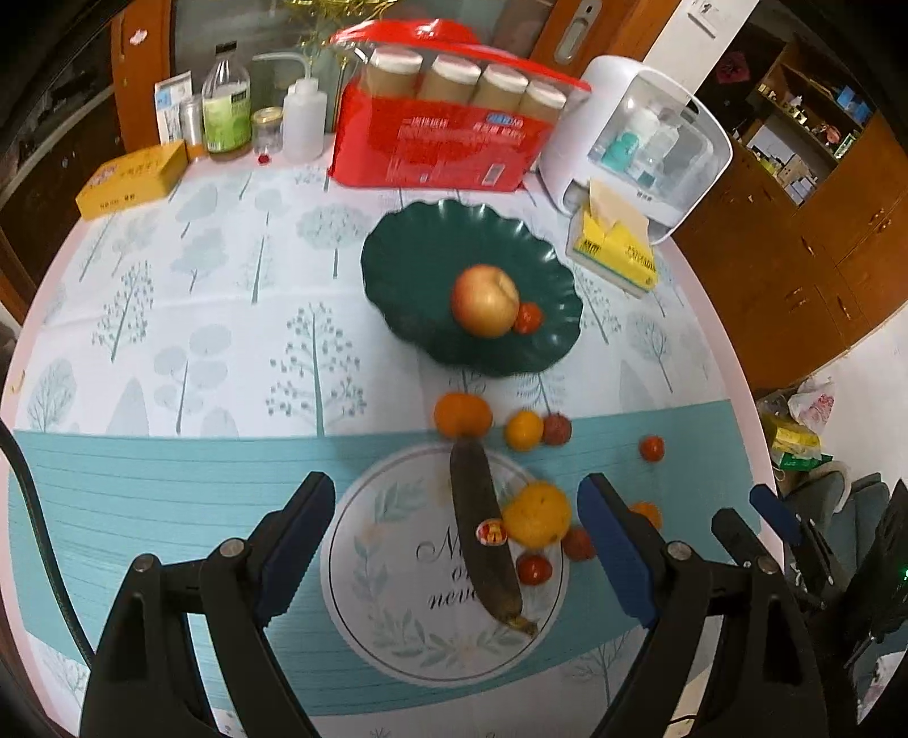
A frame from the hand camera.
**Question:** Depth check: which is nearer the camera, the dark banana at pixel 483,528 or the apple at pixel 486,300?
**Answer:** dark banana

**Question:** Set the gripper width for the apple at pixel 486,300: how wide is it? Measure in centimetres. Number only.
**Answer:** 6.0

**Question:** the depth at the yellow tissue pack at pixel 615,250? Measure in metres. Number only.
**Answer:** 0.410

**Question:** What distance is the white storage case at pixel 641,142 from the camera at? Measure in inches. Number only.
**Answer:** 16.1

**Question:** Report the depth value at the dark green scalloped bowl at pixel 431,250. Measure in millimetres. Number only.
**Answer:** 369

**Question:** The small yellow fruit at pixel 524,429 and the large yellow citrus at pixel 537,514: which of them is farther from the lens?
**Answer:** small yellow fruit

